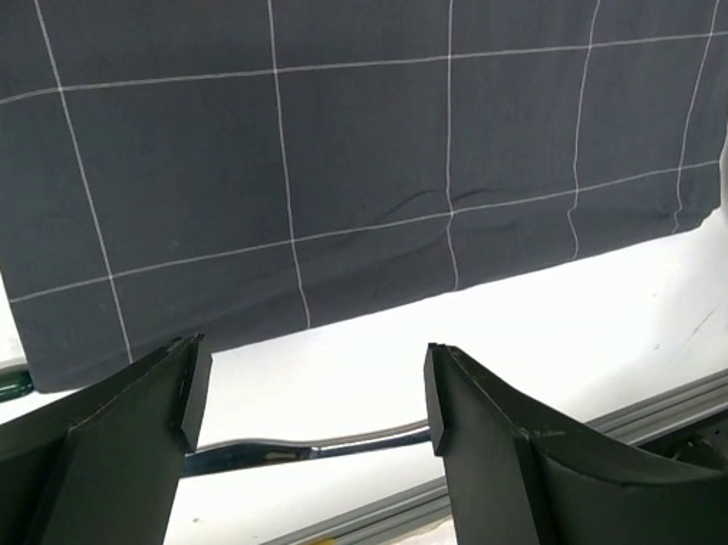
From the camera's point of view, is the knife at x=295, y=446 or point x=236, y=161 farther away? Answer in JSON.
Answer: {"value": "knife at x=295, y=446"}
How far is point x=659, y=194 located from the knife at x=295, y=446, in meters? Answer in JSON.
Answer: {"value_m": 0.316}
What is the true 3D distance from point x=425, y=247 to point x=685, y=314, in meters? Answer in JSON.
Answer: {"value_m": 0.300}
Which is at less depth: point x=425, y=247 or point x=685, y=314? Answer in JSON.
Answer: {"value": "point x=425, y=247"}
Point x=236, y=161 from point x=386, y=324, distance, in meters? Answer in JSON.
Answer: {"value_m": 0.148}
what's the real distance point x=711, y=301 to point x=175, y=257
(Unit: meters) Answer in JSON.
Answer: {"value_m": 0.471}
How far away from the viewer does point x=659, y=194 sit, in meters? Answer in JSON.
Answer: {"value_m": 0.418}
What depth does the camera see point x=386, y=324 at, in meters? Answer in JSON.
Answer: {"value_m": 0.368}
